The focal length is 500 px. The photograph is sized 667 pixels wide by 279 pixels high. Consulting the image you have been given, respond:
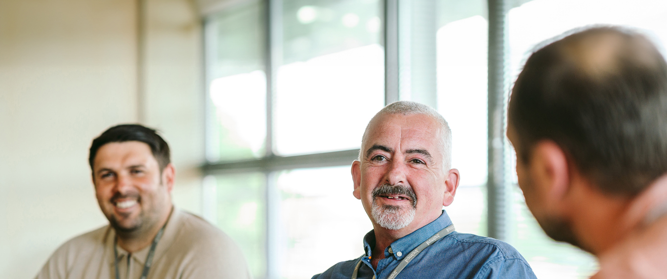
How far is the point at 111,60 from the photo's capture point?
5.10 metres

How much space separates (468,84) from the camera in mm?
2787

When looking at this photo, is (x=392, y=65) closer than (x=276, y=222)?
Yes

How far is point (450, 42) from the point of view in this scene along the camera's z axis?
9.57 ft

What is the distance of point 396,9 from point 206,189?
3091 millimetres

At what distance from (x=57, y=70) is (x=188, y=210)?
1.86m

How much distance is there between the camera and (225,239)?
2.36m

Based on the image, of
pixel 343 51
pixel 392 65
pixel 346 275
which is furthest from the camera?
pixel 343 51

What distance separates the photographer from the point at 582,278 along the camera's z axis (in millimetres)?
2125

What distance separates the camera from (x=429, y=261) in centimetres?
162

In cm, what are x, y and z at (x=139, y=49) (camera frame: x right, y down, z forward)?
(-205, -95, 527)

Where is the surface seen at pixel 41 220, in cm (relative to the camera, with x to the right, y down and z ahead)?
(-271, 76, 466)

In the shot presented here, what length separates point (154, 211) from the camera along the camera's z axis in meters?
2.54

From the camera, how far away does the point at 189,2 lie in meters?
5.45

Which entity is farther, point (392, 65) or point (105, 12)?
point (105, 12)

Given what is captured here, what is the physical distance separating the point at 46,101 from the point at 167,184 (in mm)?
2820

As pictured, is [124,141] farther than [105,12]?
No

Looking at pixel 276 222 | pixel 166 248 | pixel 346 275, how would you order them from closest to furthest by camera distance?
pixel 346 275 → pixel 166 248 → pixel 276 222

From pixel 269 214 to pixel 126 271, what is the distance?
2153 millimetres

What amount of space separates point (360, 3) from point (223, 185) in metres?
2.49

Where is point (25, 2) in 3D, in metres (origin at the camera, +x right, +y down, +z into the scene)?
(-2.89, -1.29, 4.71)

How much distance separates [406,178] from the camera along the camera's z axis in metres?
1.73

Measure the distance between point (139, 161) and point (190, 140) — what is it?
2.86 metres
